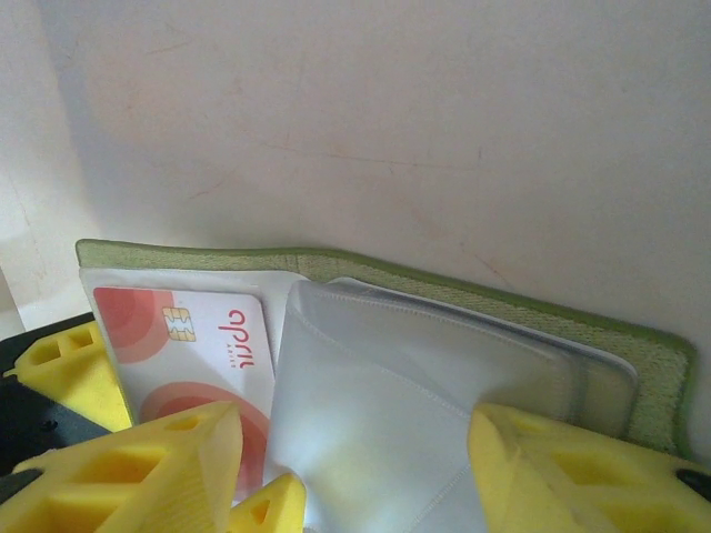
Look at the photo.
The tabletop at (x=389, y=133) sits 92 millimetres from the camera.
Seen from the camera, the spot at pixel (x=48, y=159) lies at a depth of 252 millimetres.
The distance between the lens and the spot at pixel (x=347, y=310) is 110 millimetres.
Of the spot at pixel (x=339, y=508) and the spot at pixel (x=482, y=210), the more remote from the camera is the spot at pixel (x=339, y=508).
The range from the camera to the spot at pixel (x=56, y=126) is 225 millimetres.
